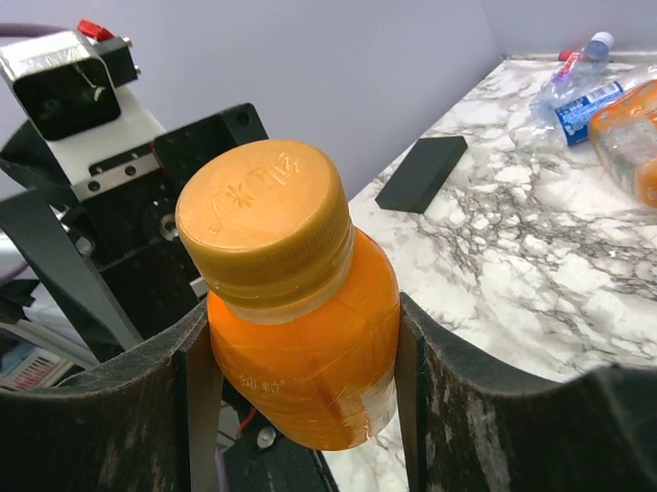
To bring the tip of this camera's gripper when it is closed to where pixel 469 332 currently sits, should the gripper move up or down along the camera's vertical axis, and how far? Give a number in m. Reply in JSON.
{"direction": "down", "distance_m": 0.080}

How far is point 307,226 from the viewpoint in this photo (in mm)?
81

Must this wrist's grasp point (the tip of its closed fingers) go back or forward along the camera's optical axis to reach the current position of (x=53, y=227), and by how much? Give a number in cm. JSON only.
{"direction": "forward", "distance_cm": 3.6}

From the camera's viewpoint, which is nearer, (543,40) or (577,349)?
(577,349)

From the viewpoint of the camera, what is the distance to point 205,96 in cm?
68.6

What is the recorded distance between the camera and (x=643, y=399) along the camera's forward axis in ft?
0.107

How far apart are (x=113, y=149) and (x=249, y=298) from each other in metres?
0.180

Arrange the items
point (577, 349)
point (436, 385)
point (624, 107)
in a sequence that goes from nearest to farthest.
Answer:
point (436, 385), point (577, 349), point (624, 107)

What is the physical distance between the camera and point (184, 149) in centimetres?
22.6

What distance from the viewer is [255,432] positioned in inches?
22.07

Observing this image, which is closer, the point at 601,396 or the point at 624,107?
the point at 601,396

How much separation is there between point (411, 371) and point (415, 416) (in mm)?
11

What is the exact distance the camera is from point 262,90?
28.19 inches

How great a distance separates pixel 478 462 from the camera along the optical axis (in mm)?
63

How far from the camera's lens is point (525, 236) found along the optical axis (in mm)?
515

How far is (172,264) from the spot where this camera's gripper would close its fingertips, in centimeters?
11.7

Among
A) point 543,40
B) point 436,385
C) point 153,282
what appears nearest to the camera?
point 436,385

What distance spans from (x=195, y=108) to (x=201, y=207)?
0.675 metres

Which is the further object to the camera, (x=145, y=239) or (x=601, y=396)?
(x=145, y=239)

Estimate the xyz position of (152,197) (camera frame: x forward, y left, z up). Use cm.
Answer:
(23.1, 10.3, 3.0)

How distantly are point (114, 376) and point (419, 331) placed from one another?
6.9 centimetres

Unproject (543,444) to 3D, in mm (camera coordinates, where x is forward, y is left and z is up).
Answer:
(47, -25, -23)

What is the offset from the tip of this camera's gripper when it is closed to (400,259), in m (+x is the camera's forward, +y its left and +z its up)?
(0.472, -0.112, 0.003)

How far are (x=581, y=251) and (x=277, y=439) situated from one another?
444 millimetres

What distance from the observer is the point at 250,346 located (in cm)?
10.2

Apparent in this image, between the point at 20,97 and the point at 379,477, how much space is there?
44.3 centimetres

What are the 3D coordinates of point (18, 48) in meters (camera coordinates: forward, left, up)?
(0.182, 0.143, 0.092)
